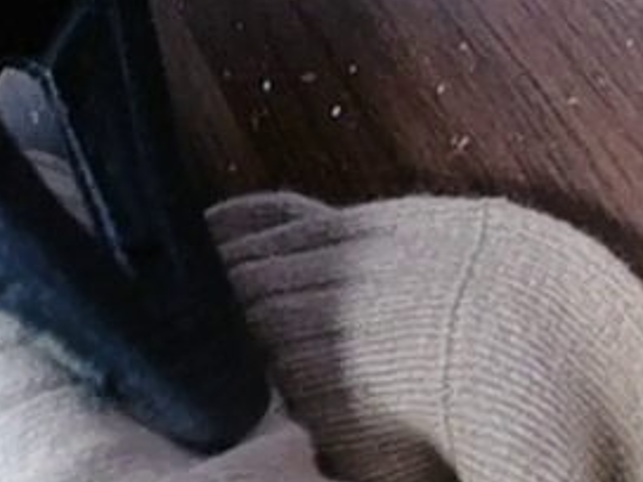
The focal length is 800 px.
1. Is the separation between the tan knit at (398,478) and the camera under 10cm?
Yes
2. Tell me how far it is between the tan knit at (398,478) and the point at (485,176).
3.9cm
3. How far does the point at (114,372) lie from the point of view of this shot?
7.4cm
